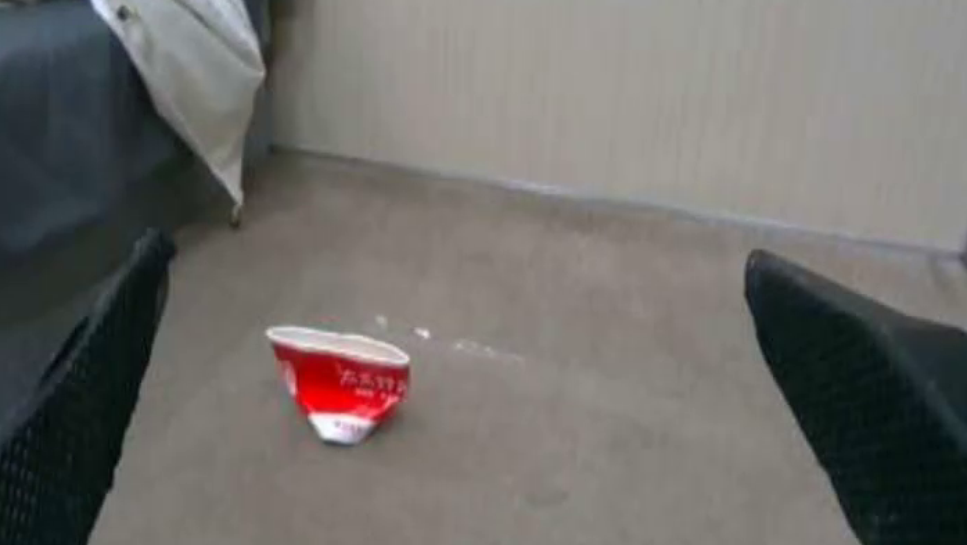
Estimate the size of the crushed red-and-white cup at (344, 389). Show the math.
Real span ≈ 12.9 cm
Opposite edges: (285, 381), (403, 397)
Apparent span = √((403 − 285)² + (397 − 381)²) = 119 px
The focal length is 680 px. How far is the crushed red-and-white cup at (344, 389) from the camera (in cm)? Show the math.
Distance from the camera = focal length × real span ÷ apparent span = 680 × 12.9 ÷ 119 = 73.7 cm
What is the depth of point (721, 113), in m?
1.057
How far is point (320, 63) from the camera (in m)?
1.272
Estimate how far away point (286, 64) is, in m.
1.297
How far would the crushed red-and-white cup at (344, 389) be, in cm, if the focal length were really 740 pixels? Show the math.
Distance from the camera = focal length × real span ÷ apparent span = 740 × 12.9 ÷ 119 = 80.2 cm
